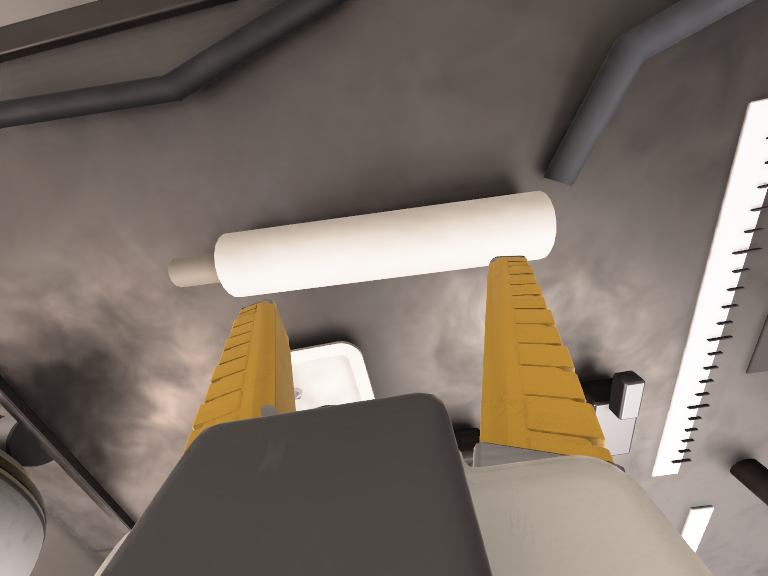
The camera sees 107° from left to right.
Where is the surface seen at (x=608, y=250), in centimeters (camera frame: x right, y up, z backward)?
(21.7, 3.6, -27.6)

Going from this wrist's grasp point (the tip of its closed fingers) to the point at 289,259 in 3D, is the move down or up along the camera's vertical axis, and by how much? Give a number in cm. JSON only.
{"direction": "up", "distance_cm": 2.9}

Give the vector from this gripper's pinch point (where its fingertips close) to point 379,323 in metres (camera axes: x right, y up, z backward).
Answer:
(-0.004, -0.031, -0.137)

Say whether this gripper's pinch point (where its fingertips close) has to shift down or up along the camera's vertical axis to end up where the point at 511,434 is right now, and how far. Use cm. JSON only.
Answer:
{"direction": "down", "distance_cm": 2.4}

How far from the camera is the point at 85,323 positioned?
303 millimetres

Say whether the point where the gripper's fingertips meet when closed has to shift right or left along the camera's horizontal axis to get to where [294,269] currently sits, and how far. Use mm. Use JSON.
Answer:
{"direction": "left", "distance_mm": 69}

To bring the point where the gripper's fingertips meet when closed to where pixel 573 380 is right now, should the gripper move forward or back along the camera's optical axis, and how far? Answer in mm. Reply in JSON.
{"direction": "back", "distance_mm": 99}

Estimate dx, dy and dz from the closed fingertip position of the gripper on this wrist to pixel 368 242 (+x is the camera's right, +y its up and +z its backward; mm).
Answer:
(-11, 41, -48)

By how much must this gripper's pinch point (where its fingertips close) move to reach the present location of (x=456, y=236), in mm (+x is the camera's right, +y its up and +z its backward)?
(55, 45, -45)

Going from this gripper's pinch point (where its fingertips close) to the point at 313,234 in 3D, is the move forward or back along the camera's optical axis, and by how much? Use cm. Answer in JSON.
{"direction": "forward", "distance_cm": 5.2}

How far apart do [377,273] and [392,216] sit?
46 millimetres

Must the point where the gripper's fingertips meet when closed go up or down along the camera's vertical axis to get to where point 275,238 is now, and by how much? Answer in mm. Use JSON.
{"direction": "up", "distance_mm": 46}

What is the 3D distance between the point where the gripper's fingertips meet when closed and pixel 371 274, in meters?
0.064

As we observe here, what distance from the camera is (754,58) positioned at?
21.8cm

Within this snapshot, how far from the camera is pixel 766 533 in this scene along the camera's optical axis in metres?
0.468

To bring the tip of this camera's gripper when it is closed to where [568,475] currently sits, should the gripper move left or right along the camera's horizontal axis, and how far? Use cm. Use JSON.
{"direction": "right", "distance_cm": 2.7}

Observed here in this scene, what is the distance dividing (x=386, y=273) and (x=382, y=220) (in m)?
0.042

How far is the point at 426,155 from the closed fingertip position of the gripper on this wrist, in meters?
0.144

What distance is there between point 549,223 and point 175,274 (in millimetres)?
300

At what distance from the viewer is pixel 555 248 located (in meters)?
0.275
